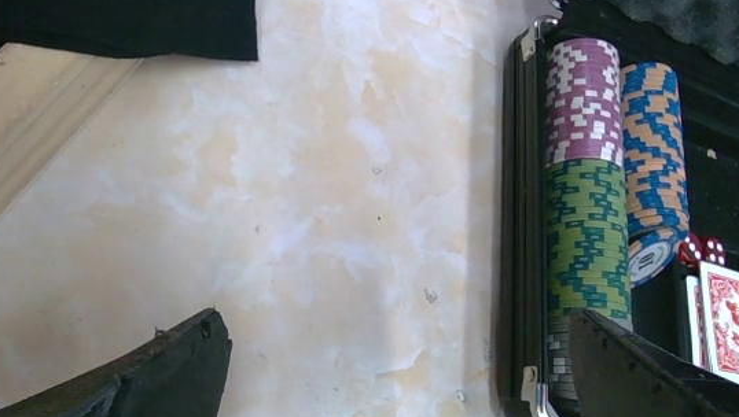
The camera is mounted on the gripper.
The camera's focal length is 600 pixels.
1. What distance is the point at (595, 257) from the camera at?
10.0in
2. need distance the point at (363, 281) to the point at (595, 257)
4.0in
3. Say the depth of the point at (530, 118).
11.4in
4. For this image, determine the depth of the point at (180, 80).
9.9in
